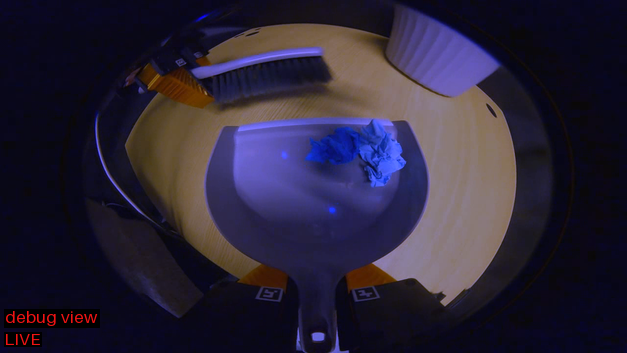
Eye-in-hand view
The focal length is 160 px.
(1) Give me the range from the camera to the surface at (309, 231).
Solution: 158 mm
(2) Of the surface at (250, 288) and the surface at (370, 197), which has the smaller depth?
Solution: The surface at (250, 288)
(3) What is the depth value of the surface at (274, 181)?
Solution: 167 mm
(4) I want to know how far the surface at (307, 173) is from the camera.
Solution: 166 mm
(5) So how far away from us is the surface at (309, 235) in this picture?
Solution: 157 mm
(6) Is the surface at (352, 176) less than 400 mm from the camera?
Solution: Yes
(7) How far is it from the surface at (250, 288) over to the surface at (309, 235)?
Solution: 95 mm
